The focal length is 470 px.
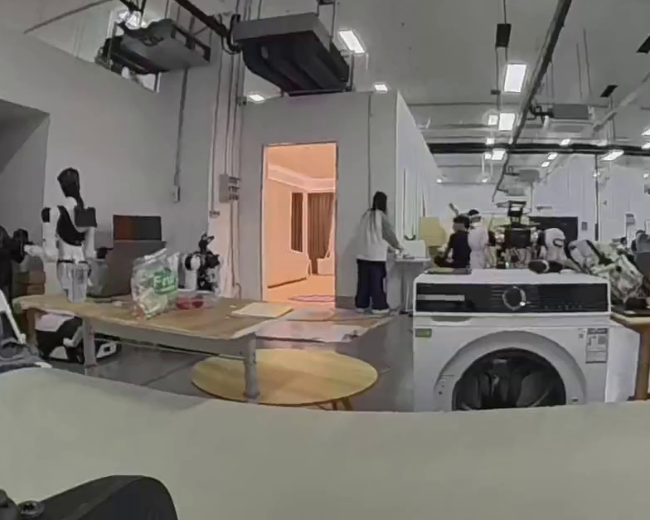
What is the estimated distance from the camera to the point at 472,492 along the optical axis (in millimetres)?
636

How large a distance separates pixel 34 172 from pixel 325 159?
12.465 feet

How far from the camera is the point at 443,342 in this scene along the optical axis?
1.302 meters

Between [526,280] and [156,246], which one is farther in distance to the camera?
[156,246]

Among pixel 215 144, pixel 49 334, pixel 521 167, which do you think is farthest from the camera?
pixel 521 167

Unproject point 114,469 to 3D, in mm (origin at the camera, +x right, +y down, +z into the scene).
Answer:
(-377, 351, 726)

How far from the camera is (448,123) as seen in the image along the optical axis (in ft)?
26.085

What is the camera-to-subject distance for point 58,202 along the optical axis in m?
4.645

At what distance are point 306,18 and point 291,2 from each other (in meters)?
2.725

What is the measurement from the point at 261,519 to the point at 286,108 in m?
6.465

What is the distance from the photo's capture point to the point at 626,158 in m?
6.625

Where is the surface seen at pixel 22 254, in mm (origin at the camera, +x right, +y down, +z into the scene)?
(-2866, -46, 3937)

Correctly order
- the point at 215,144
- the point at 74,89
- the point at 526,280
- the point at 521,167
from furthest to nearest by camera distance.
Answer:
the point at 521,167
the point at 215,144
the point at 74,89
the point at 526,280

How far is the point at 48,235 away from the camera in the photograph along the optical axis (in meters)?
3.428

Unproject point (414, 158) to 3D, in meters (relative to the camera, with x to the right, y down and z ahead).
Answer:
(1.351, -1.575, 7.105)

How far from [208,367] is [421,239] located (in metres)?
5.393

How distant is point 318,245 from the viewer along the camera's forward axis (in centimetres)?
663.3

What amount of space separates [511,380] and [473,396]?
13.0 cm

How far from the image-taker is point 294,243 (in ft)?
22.089

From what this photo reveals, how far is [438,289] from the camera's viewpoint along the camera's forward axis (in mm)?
1310

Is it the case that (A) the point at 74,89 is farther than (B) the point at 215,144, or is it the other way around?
(B) the point at 215,144

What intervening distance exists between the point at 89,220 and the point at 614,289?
3.730m

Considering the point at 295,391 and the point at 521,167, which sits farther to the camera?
the point at 521,167
